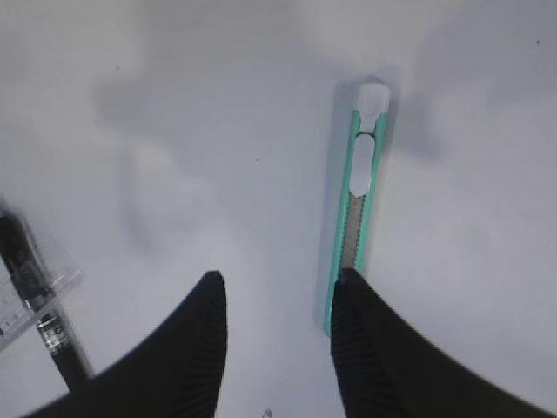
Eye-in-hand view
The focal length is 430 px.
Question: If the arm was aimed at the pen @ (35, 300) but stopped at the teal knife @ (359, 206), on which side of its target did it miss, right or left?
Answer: right

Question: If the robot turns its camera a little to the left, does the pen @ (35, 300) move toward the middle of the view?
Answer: yes

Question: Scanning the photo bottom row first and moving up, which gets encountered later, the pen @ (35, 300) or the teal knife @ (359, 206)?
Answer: the teal knife

